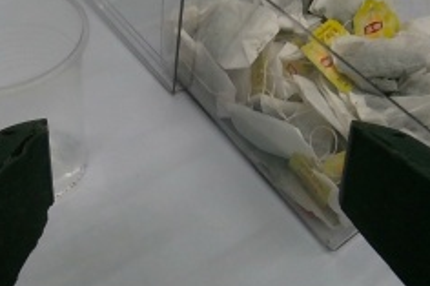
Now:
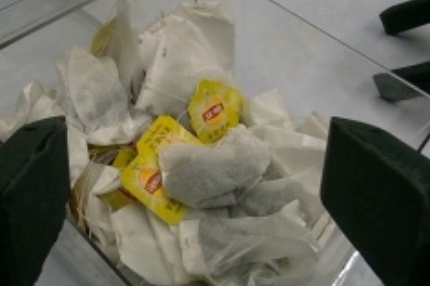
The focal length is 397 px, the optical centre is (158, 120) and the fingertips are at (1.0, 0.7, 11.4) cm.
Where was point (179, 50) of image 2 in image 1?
out of view
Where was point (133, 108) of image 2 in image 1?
[308, 9]
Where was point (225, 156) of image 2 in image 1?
[397, 44]
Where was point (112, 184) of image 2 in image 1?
[294, 55]
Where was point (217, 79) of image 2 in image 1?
out of view
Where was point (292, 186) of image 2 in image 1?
out of view
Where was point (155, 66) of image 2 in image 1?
out of view
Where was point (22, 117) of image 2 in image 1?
[213, 5]
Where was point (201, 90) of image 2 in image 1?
[367, 5]
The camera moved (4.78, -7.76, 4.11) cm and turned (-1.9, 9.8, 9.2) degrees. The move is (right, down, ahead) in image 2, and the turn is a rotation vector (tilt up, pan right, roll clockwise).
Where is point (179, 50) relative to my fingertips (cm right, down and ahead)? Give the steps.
Same point in image 1: out of view, so can't triangulate
Depth ≈ 20.8 cm
Right of the camera = (x − centre x) × depth ÷ focal length = (179 − 158) × 20.8 ÷ 397 = 1.1 cm
Down from the camera = (y − centre y) × depth ÷ focal length = (50 − 120) × 20.8 ÷ 397 = -3.7 cm
From the fingertips = (right, down, depth) − fingertips = (1.1, -3.7, 20.8) − (1.0, 0.7, 11.4) = (0.1, -4.4, 9.4) cm
Is that point where the fingertips would close? no
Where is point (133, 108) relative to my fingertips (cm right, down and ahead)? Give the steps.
Same point in image 1: (308, 9)
Lens distortion: small
Without the rotation = (308, 9) rotated by (1.9, -9.8, -9.2) degrees = (216, -17)
Parallax in y = -17 − 108 = -125 px
Pixels from centre = -17 − 120 = -137 px
Depth = (focal length × move down − pixels from centre × move ahead) ÷ parallax = (397 × (-7.76) − (-137) × 4.11) ÷ (-125) = (-3080.72 − (-563.07)) ÷ (-125) = -2517.65 ÷ (-125) = 20.1 cm
Right of the camera = (x − centre x) × depth ÷ focal length = (133 − 158) × 20.1 ÷ 397 = -1.3 cm
Down from the camera = (y − centre y) × depth ÷ focal length = (108 − 120) × 20.1 ÷ 397 = -0.6 cm
From the fingertips = (right, down, depth) − fingertips = (-1.3, -0.6, 20.1) − (1.0, 0.7, 11.4) = (-2.3, -1.3, 8.7) cm
Is that point where the fingertips would close? no
